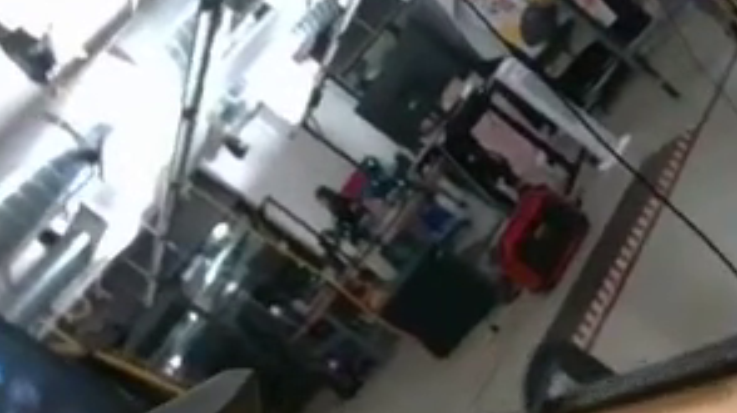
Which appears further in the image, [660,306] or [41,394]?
[660,306]

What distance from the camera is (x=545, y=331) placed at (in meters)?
3.914

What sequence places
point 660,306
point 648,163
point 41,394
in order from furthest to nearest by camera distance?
point 648,163, point 660,306, point 41,394

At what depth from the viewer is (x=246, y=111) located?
16.613 ft

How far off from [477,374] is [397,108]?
5.680 ft

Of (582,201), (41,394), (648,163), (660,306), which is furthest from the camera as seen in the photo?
(582,201)

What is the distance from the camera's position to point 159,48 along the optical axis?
502.2cm

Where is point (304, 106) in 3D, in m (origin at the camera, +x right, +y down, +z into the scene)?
(-0.376, -0.604, 5.068)

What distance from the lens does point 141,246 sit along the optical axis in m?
5.056

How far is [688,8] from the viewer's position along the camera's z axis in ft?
15.548

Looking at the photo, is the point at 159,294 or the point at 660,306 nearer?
the point at 660,306

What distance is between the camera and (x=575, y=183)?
203.42 inches

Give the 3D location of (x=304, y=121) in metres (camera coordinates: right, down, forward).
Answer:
(-0.377, -0.514, 5.075)

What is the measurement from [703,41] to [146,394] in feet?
13.641

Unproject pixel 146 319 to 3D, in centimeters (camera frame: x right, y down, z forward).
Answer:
(-134.6, 69.9, 507.0)

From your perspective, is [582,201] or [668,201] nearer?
[668,201]

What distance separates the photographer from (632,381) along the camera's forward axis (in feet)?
2.092

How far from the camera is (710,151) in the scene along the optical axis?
3561mm

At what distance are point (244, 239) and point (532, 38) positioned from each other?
2.193 meters

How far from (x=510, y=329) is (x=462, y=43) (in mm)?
1822

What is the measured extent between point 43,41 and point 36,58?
97 mm

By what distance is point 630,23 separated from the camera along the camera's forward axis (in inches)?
189.11

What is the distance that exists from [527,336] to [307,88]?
2070 mm
